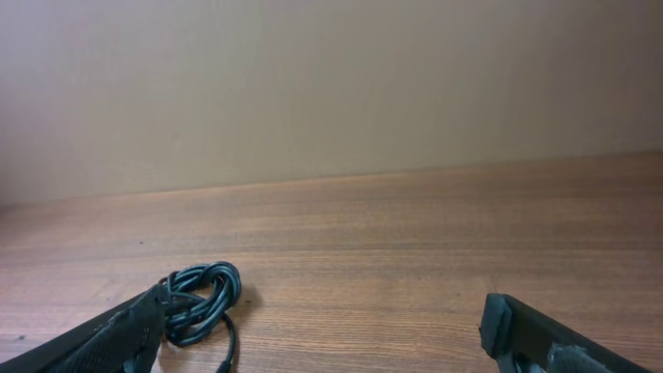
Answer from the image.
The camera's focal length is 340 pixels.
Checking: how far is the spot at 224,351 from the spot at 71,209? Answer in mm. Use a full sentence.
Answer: The vector from the spot at 224,351 to the spot at 71,209 has a length of 621 millimetres.
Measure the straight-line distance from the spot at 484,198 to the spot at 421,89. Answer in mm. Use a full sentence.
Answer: The Euclidean distance from the spot at 484,198 to the spot at 421,89 measures 203 millimetres.
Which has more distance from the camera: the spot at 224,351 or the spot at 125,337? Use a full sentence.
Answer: Of the spot at 125,337 and the spot at 224,351, the one with the larger depth is the spot at 224,351.
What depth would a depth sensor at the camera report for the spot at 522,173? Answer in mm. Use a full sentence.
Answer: The spot at 522,173 has a depth from the camera of 539 millimetres.
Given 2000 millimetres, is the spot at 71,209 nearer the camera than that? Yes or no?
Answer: Yes.
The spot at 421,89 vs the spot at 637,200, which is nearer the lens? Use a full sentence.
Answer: Of the spot at 421,89 and the spot at 637,200, the shallower in depth is the spot at 637,200.
